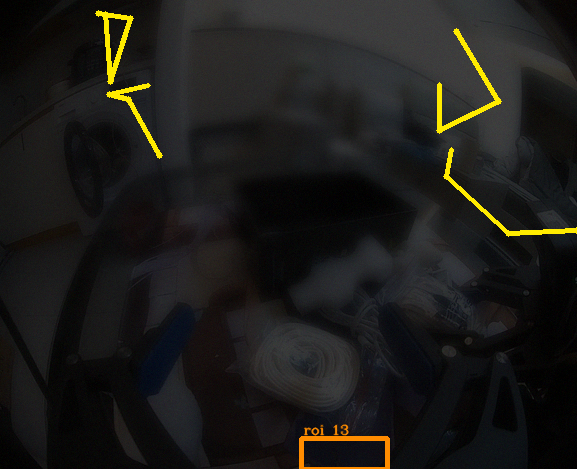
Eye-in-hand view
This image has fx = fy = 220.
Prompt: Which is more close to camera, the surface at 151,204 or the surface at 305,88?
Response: The surface at 151,204.

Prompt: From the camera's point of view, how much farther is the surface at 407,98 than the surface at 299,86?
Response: 0.269 m.

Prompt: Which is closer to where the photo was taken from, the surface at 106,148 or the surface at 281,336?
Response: The surface at 281,336.

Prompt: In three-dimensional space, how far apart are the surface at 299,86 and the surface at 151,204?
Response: 1.461 m.

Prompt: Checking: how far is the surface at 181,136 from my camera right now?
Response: 0.933 m.

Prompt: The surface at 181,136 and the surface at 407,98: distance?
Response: 2.017 m.

